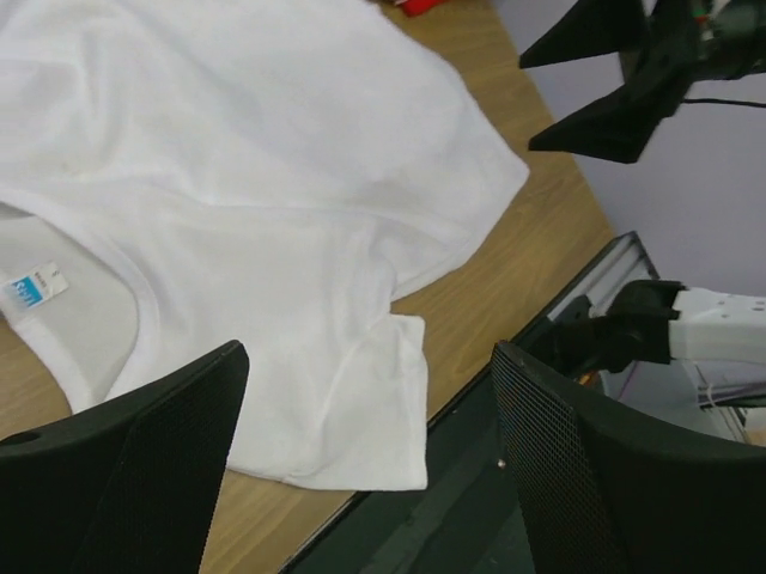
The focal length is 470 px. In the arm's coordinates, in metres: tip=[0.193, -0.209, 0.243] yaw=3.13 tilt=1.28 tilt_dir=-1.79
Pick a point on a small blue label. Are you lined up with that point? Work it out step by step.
Small blue label: pixel (28, 292)
Going straight down, the gripper lands at: (194, 409)
Gap right in the image ≈ -0.112 m
Gap up in the image ≈ 0.067 m
Image right, in the arm's axes = (cos(yaw), sin(yaw)) = (cos(3.13), sin(3.13)) = (-1.000, 0.012)
Image up, in the arm's axes = (-sin(yaw), cos(yaw)) = (-0.012, -1.000)
Move = gap right × image right + gap up × image up = -0.112 × (-1.000, 0.012) + 0.067 × (-0.012, -1.000) = (0.111, -0.068) m
New position = tip + move = (0.193, -0.209) + (0.111, -0.068) = (0.304, -0.277) m
Length of the move = √(0.111² + (-0.068)²) = 0.130 m
Lined up (within 0.02 m)? 0.130 ≥ 0.02, so no
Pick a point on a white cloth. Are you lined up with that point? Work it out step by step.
White cloth: pixel (251, 172)
Going straight down, the gripper lands at: (194, 409)
Gap right in the image ≈ 0.022 m
Gap up in the image ≈ 0.203 m
Image right, in the arm's axes = (cos(yaw), sin(yaw)) = (cos(3.13), sin(3.13)) = (-1.000, 0.012)
Image up, in the arm's axes = (-sin(yaw), cos(yaw)) = (-0.012, -1.000)
Move = gap right × image right + gap up × image up = 0.022 × (-1.000, 0.012) + 0.203 × (-0.012, -1.000) = (-0.024, -0.203) m
New position = tip + move = (0.193, -0.209) + (-0.024, -0.203) = (0.169, -0.412) m
Length of the move = √((-0.024)² + (-0.203)²) = 0.204 m
Lined up (within 0.02 m)? 0.204 ≥ 0.02, so no
